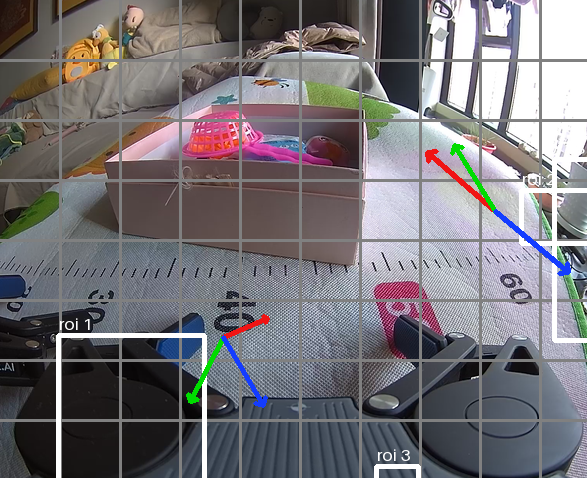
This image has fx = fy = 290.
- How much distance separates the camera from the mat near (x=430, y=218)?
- 24.5 cm.
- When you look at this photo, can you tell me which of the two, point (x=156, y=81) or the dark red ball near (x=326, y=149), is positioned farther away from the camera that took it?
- Point (x=156, y=81).
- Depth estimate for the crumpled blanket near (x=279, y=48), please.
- 65.4 cm.
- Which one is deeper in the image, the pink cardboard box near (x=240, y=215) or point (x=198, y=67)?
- Point (x=198, y=67).
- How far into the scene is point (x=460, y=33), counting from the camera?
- 238.8 cm.
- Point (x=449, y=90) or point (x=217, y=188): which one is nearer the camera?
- Point (x=217, y=188).
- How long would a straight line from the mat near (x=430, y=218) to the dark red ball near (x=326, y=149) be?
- 12.2 cm.
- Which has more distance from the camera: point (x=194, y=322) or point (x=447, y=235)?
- Point (x=447, y=235).
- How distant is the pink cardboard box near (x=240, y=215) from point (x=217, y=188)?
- 2.3 cm.
